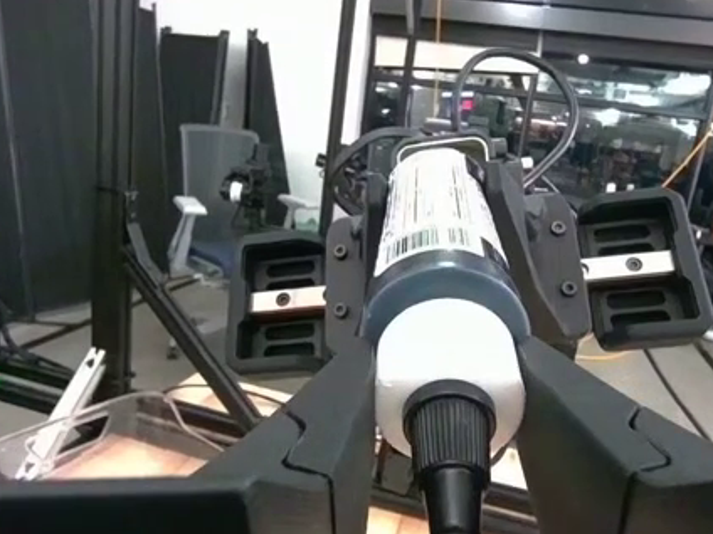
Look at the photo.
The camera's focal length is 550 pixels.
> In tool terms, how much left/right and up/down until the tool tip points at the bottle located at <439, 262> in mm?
left by 4; up by 22
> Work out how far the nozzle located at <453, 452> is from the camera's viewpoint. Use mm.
82
